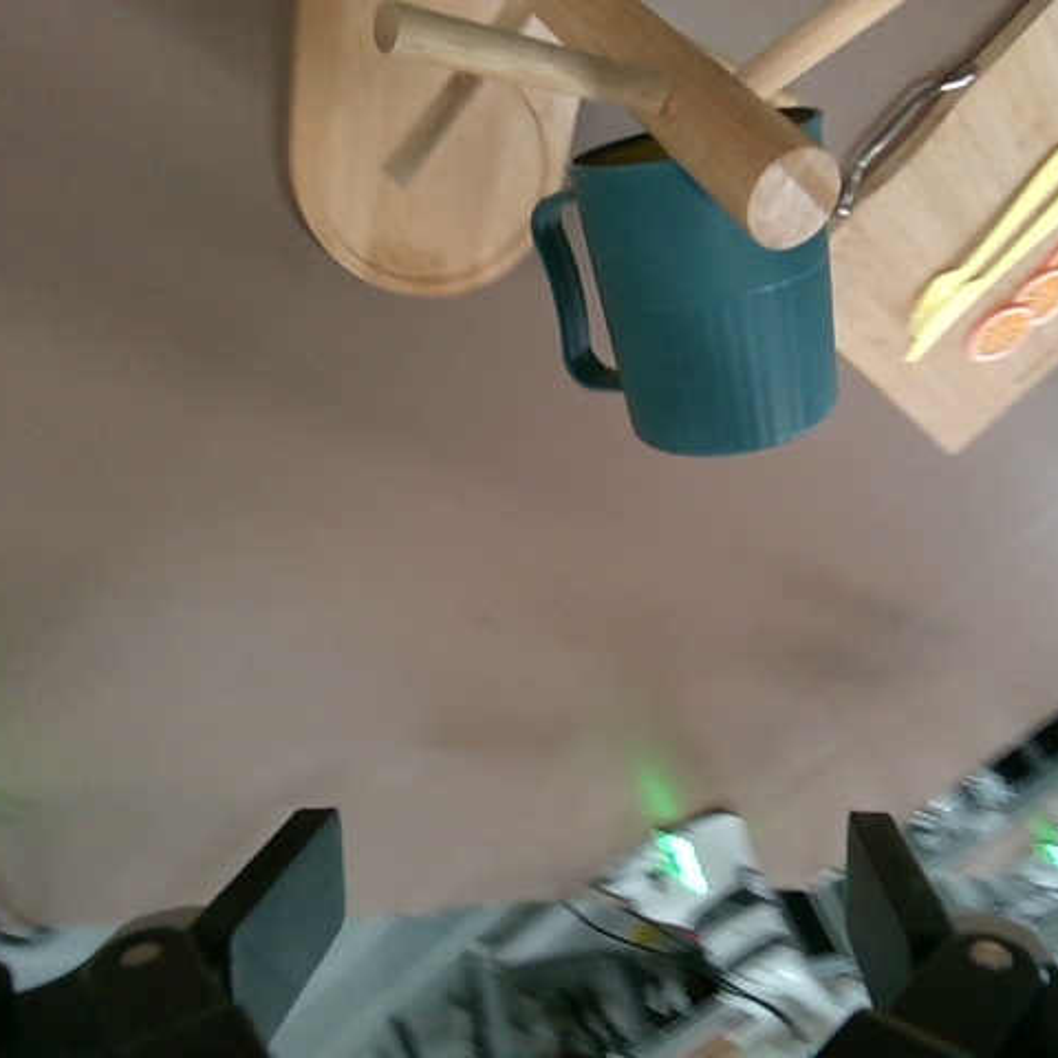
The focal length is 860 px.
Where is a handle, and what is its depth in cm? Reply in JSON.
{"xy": [589, 373], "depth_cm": 33.6}
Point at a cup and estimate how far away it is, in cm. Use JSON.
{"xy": [717, 318], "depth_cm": 25.1}
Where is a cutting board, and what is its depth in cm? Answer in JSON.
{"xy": [1034, 100], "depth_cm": 55.2}
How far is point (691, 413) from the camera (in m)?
0.273
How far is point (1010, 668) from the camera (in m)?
1.371
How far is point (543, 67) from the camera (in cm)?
18.6
